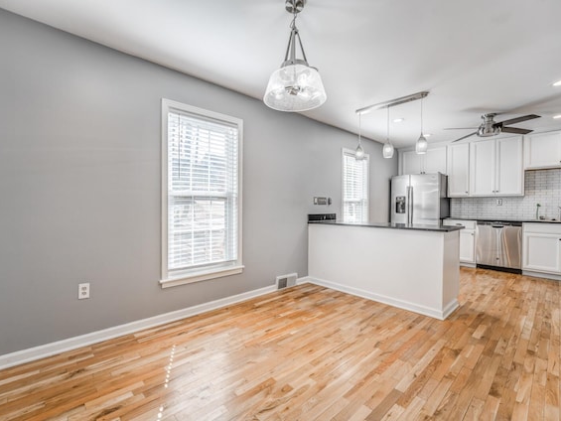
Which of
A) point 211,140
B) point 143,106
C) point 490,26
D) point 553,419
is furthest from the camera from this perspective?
point 211,140

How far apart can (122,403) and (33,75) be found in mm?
2364

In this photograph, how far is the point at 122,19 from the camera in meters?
2.00

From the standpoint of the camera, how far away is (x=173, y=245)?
2.73m

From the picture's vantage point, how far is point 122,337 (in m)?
2.38

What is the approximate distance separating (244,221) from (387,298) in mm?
1938

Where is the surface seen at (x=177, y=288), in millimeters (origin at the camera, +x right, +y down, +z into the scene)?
(-1052, 790, 2755)

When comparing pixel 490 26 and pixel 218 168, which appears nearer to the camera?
pixel 490 26

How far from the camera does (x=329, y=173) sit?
14.9 ft

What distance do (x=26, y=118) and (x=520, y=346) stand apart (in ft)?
14.1

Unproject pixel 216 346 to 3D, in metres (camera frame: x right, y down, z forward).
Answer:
(-0.53, 1.13, 2.27)

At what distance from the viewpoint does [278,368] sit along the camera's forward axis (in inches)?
77.6

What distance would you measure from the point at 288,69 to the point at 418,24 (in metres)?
1.26

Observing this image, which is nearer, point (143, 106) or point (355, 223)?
point (143, 106)

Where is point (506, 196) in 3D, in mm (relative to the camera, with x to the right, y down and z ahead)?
(4243, -272, 5185)

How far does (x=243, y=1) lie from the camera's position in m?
1.82

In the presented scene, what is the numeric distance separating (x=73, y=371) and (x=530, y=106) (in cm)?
564

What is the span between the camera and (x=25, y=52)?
198 cm

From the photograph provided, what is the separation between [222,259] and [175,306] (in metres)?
0.69

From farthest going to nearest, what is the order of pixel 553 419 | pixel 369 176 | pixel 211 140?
1. pixel 369 176
2. pixel 211 140
3. pixel 553 419

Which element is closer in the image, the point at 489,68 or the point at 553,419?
the point at 553,419

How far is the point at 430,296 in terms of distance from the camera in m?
2.95

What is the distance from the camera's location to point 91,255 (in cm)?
226
